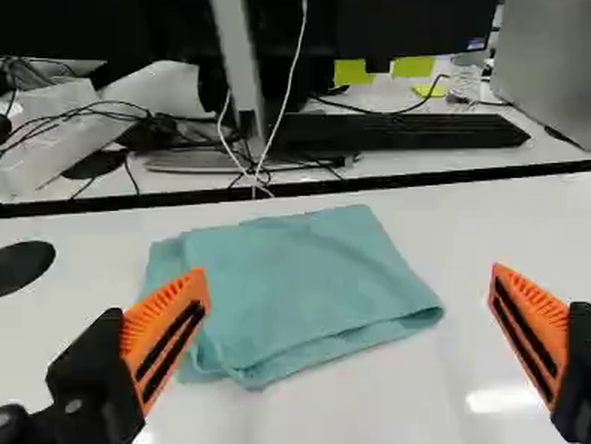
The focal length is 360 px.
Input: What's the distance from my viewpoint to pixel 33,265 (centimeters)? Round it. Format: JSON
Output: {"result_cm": 45}
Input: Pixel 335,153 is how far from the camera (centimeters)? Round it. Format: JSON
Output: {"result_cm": 57}
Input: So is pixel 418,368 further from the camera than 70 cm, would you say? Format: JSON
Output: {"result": false}
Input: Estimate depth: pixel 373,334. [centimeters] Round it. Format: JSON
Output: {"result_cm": 32}
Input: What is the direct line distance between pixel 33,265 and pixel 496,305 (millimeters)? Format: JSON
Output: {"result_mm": 478}
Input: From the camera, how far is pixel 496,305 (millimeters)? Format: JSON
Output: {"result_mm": 164}
